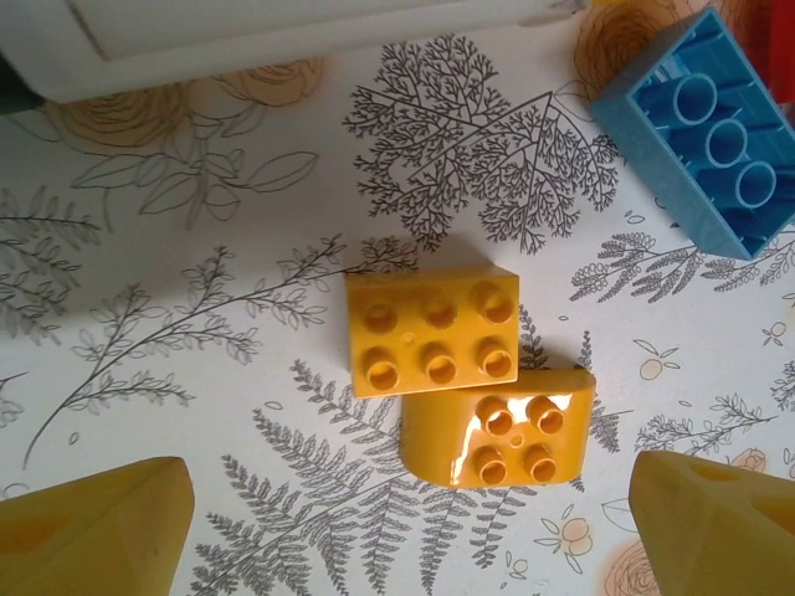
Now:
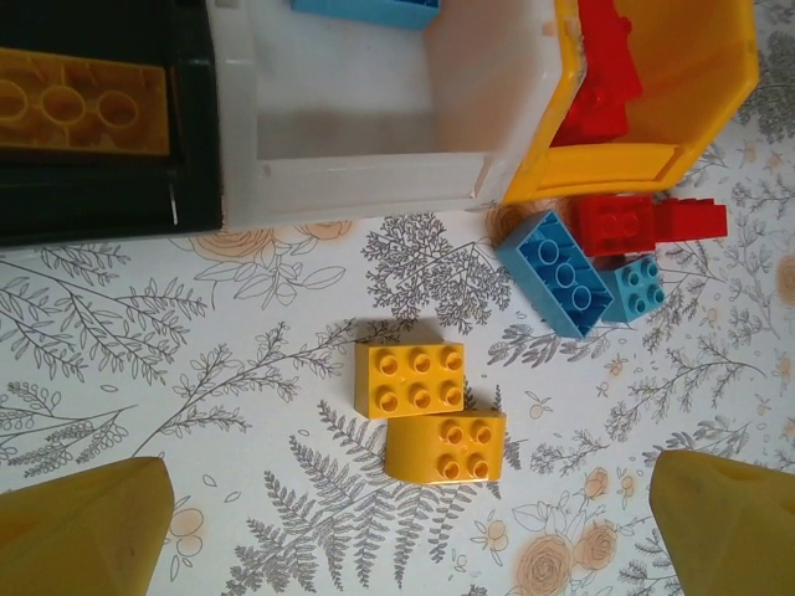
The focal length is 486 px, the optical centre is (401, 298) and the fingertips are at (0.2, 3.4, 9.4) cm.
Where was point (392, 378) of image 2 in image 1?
[389, 337]
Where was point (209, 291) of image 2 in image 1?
[98, 204]
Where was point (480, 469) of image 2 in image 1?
[542, 469]
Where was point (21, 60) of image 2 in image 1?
out of view
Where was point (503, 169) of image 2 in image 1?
out of view
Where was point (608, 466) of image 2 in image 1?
[768, 447]
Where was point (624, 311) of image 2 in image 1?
out of view
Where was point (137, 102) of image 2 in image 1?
out of view
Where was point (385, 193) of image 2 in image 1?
out of view
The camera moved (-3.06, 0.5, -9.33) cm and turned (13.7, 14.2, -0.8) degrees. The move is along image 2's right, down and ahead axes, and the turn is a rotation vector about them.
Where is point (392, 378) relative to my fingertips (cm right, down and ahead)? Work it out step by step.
Match in image 1: (389, 337)
Lens distortion: small
With the camera's turn undone = (389, 337) rotated by (-13.7, -14.2, 0.8) degrees = (259, 462)
Parallax in x = 259 - 392 = -133 px
Pixels from centre = 259 - 401 = -142 px
Depth = (focal length * move right - pixels from centre * move ahead) / parallax = (486 * (-3.06) - (-142) * (-9.33)) / (-133) = (-1487.16 - 1324.86) / (-133) = -2812.02 / (-133) = 21.1 cm
Right of the camera = (x - centre x) * depth / focal length = (392 - 401) * 21.1 / 486 = -0.4 cm
Down from the camera = (y - centre y) * depth / focal length = (378 - 298) * 21.1 / 486 = 3.5 cm
Offset = (right, down, depth) - fingertips = (-0.4, 3.5, 21.1) - (0.2, 3.4, 9.4) = (-0.6, 0.1, 11.7) cm
Would the fingertips close on that exact spot? no
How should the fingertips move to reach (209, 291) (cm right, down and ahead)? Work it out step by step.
Match in image 1: (98, 204)
Lens distortion: small
With the camera's turn undone = (98, 204) rotated by (-13.7, -14.2, 0.8) degrees = (-94, 308)
Parallax in x = -94 - 209 = -303 px
Pixels from centre = -94 - 401 = -495 px
Depth = (focal length * move right - pixels from centre * move ahead) / parallax = (486 * (-3.06) - (-495) * (-9.33)) / (-303) = (-1487.16 - 4618.35) / (-303) = -6105.51 / (-303) = 20.2 cm
Right of the camera = (x - centre x) * depth / focal length = (209 - 401) * 20.2 / 486 = -8.0 cm
Down from the camera = (y - centre y) * depth / focal length = (291 - 298) * 20.2 / 486 = -0.3 cm
Offset = (right, down, depth) - fingertips = (-8.0, -0.3, 20.2) - (0.2, 3.4, 9.4) = (-8.2, -3.7, 10.8) cm
Would the fingertips close on that exact spot? no
